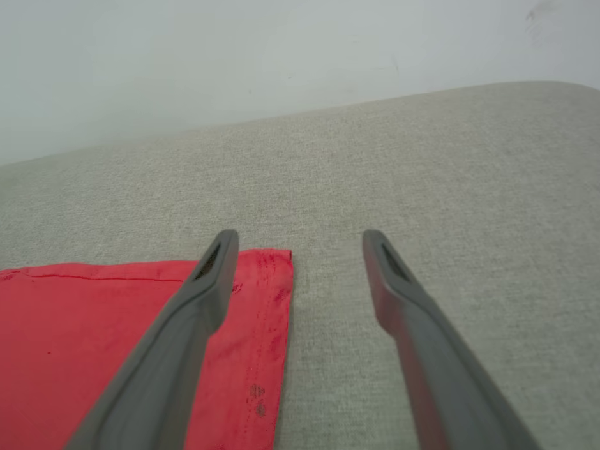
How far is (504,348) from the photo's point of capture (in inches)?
5.83

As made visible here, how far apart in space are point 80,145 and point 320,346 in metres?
0.648

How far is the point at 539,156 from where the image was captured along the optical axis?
235mm

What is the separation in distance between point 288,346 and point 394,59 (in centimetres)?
47.2

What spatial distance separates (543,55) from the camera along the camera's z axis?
1.537 feet

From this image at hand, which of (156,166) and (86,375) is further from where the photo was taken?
(156,166)

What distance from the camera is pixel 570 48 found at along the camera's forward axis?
1.507 feet

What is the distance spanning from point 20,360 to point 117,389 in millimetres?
181

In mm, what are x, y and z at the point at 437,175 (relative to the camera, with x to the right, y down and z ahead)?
(103, -38, 235)

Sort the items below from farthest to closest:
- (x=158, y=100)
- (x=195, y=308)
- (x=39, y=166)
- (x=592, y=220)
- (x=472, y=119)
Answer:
(x=158, y=100) → (x=39, y=166) → (x=472, y=119) → (x=592, y=220) → (x=195, y=308)

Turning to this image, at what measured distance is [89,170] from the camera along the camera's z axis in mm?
332

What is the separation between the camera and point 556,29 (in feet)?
1.448

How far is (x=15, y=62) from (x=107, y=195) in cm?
41.5

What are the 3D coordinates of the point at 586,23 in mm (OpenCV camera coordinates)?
(418, -294, 433)

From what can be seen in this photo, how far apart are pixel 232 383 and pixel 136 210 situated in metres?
0.173

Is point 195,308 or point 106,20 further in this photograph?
point 106,20

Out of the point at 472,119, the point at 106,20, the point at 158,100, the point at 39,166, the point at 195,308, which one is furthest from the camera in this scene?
the point at 158,100

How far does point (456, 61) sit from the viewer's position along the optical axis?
47.8 centimetres

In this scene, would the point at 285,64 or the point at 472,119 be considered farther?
the point at 285,64

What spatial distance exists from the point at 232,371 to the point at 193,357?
0.097 m

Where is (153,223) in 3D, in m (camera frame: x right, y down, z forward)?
(-0.115, -0.001, 0.242)

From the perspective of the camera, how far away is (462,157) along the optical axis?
0.246 meters

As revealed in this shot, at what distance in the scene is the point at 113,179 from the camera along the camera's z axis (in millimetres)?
302
